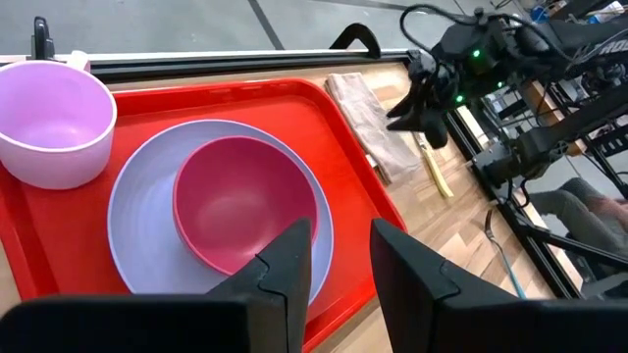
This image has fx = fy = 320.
Prompt: To line up the gripper with the mug, which way, left or right, should the mug be moved in the camera's view?
Response: right

Prompt: If the gripper moved left, as seen from its wrist camera, would that carry it toward the mug?
Response: yes

Prompt: To set a cup down as far from the red tray at pixel column 53, row 221 as possible, which side of the image should it go on, left or right?
Response: right

Prompt: What sign is the lavender plate at pixel column 160, row 269's horizontal offset from centre if leftward counts as positive, positive or negative?
Response: positive

